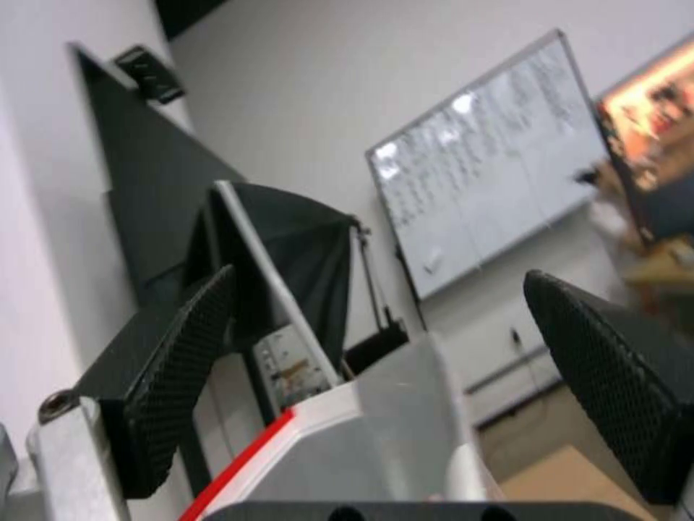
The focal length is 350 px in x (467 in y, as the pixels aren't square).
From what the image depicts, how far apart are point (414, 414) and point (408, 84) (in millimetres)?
2537

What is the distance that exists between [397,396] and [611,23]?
3.067 meters

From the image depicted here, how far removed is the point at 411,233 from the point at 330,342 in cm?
133.8

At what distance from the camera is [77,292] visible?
0.801 meters

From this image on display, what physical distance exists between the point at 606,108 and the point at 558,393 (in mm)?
2053

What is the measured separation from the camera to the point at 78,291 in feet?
2.633

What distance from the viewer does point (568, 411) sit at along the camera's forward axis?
7.561ft

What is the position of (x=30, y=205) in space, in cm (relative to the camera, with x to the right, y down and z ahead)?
(-70.1, -9.4, 75.7)

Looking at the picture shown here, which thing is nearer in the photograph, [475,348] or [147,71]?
[147,71]

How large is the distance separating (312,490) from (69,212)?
0.840 metres

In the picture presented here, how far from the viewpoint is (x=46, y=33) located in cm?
99.3

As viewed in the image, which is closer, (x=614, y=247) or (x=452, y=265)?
(x=614, y=247)

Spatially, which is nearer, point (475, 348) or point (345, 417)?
point (345, 417)

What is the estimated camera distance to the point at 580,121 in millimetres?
2313

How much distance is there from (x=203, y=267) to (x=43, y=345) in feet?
1.204

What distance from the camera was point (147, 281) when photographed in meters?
0.738

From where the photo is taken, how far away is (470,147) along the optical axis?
7.813 ft

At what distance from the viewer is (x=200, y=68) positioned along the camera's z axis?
2.792 meters

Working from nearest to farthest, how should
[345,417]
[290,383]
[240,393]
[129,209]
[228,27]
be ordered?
1. [345,417]
2. [129,209]
3. [240,393]
4. [290,383]
5. [228,27]

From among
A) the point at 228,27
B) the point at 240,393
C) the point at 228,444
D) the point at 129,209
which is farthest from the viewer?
the point at 228,27

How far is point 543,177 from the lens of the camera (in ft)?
7.648

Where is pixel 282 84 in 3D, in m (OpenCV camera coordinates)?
(-0.525, -1.032, 2.714)

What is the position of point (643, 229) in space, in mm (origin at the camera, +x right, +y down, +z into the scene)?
(815, -70, 968)
